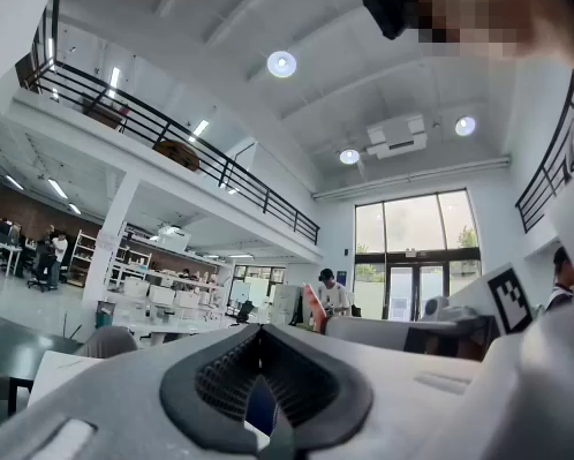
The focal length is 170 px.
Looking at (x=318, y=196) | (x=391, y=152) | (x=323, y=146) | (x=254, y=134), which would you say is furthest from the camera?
(x=318, y=196)

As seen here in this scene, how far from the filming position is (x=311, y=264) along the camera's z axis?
5792mm

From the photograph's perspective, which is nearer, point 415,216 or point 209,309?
point 209,309

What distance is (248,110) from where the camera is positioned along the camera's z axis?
395.3 centimetres

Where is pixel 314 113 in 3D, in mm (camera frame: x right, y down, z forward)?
(834, -3283, 4493)

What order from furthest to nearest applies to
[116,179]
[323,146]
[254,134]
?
[323,146], [254,134], [116,179]

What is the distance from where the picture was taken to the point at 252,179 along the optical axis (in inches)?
150.46

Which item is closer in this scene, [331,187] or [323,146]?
[323,146]

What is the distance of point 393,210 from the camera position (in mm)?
5237

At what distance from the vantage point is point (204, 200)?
2.660m

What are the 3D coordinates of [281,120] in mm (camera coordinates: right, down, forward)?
(-82, -3288, 4808)

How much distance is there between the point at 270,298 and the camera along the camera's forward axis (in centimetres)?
644.1

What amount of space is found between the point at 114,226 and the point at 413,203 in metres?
7.048

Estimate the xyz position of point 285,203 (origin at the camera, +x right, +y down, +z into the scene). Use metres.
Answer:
(-0.041, -0.720, 4.706)

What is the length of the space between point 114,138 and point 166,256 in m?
5.566

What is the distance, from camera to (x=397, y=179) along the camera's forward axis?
16.087 ft

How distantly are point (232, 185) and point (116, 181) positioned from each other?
2.331m

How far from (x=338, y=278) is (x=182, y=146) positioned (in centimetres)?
513.2

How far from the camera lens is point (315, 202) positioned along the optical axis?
251.15 inches

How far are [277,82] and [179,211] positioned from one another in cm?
412.1

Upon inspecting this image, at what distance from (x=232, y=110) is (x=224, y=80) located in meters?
0.879

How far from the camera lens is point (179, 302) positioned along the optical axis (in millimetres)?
2160
